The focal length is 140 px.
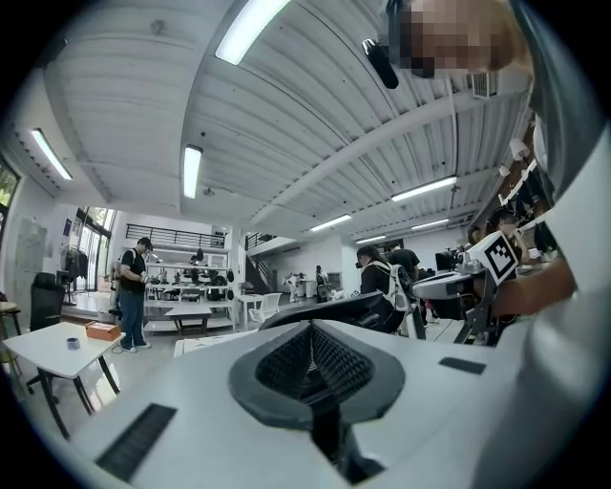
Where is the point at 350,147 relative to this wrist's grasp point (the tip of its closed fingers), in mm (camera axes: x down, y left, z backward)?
(-1379, -574, -1577)

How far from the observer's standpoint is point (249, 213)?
3732 mm

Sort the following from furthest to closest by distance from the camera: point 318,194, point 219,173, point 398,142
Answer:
1. point 318,194
2. point 219,173
3. point 398,142

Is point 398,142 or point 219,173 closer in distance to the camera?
point 398,142

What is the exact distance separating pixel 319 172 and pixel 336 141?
54.0cm

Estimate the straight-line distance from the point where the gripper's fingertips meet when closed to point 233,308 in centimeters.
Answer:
376.8

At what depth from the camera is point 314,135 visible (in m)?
1.594

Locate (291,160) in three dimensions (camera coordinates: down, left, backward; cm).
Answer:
(-130.8, 25.1, -203.4)

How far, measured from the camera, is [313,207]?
357.5 cm

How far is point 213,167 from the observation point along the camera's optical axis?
1.918 m

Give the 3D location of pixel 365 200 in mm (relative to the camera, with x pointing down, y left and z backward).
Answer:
(-1091, -1382, -3252)

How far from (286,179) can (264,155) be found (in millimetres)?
664

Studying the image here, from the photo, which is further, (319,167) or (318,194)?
(318,194)

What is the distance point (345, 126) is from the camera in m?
1.456

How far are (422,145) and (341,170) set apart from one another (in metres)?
1.375

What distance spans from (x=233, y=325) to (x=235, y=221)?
2.741 metres

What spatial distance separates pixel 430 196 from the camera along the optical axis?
286.5 centimetres

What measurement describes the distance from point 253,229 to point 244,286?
2617 mm

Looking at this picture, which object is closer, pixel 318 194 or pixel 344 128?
pixel 344 128

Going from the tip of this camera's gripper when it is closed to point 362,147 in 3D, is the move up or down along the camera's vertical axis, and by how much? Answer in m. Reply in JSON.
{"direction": "up", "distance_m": 1.334}

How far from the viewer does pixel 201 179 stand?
2.116 meters

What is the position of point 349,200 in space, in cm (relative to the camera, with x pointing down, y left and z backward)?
(-107.1, -99.5, -324.9)

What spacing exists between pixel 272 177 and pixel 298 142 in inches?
33.96

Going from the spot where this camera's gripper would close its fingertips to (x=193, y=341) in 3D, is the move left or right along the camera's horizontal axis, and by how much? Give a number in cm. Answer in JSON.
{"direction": "left", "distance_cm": 75.7}

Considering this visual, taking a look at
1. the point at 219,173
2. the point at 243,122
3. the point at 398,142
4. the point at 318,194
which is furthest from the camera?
the point at 318,194

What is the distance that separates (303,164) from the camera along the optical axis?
2138 mm

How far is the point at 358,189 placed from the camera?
283.6 centimetres
